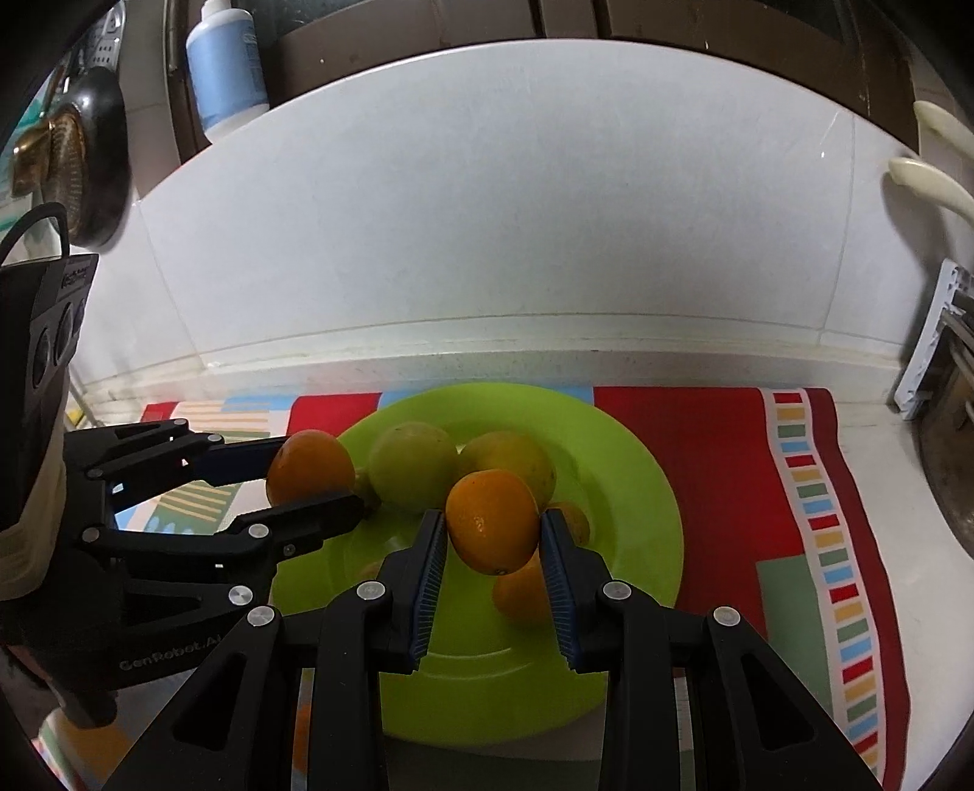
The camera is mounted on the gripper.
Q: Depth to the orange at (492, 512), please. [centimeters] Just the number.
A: 10.9
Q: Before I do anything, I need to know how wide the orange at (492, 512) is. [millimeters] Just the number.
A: 28
